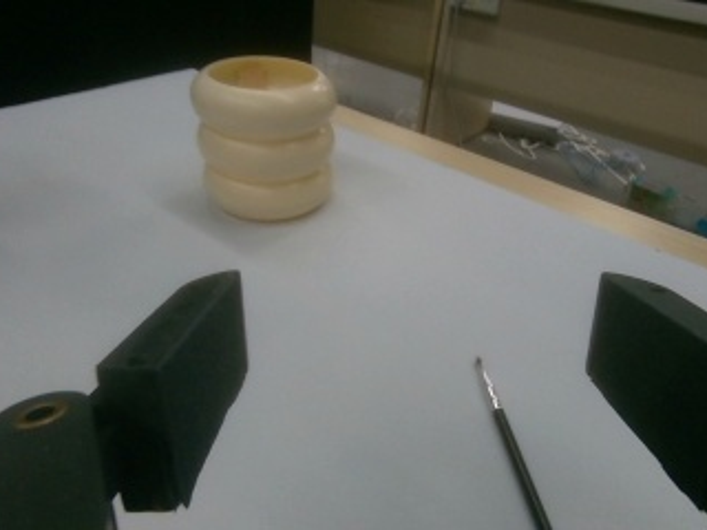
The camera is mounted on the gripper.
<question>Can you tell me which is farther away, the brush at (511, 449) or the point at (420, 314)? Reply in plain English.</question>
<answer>The point at (420, 314) is the farther one.</answer>
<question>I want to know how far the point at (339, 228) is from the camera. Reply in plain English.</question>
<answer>Close to 37.2 cm.</answer>
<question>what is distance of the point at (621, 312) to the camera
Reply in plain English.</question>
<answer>Depth: 8.8 cm.</answer>
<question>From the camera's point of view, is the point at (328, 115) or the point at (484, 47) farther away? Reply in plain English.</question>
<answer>The more distant is the point at (484, 47).</answer>
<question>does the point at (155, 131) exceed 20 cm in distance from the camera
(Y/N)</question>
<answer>Y</answer>
